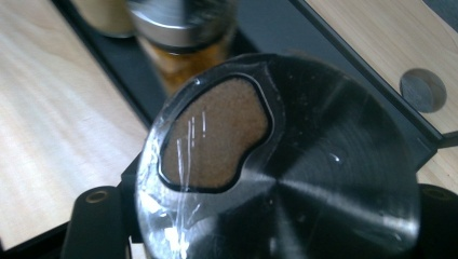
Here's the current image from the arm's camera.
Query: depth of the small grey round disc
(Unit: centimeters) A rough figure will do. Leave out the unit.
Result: 25
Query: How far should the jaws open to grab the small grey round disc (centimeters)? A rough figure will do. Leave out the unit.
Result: 5
